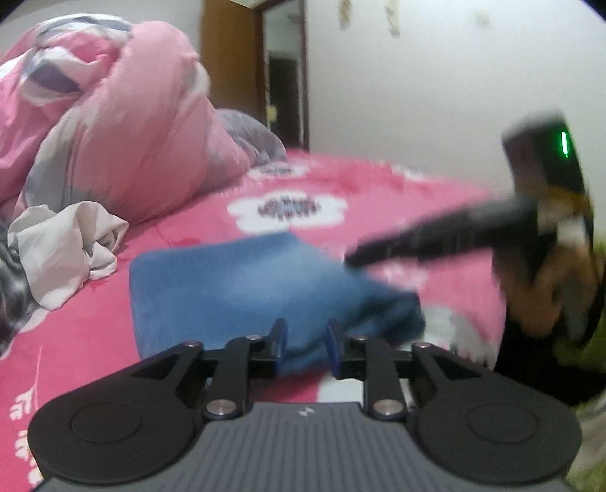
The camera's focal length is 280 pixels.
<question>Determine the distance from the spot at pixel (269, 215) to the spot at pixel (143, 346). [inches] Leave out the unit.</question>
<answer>16.0</answer>
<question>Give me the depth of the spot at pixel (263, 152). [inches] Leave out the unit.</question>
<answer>41.0</answer>
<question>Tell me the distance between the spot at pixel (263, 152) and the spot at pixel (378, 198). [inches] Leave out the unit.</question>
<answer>23.4</answer>
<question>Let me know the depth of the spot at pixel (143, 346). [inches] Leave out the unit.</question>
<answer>7.1</answer>
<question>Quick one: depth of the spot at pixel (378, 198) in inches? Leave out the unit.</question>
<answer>24.9</answer>
